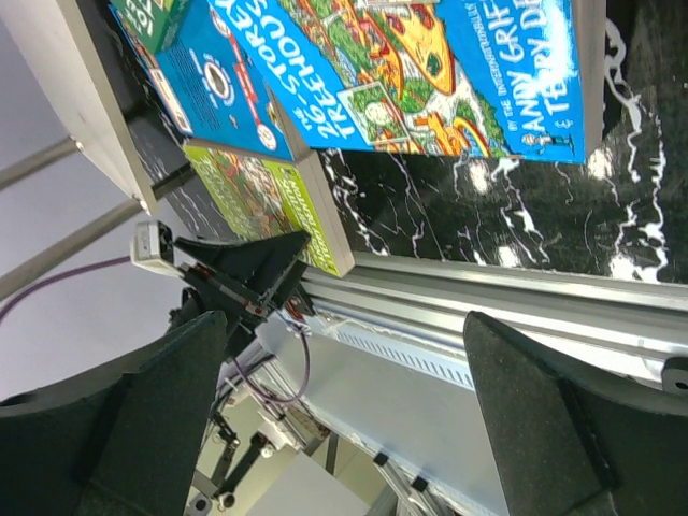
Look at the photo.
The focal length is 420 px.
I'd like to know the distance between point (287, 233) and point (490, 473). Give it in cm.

41.6 cm

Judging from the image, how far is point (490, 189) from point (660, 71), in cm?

10.5 cm

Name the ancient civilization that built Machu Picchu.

Machu Picchu was built by the Inca civilization in the 15th century.

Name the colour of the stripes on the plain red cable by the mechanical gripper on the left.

The cable by that gripper is purple rather than red, and no stripes are visible on it.

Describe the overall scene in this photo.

Several colourful illustrated books lie on a glossy black surface with white marble-like veins. Two dark gripper fingers reach in from the bottom edge, and another black mechanical gripper with a purple cable is at the left beside a book. Metal rails run along the edge of the surface, with more equipment and a pale floor below.

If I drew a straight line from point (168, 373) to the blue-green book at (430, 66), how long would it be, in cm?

17.4 cm

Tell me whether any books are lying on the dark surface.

Yes, there are books on it.

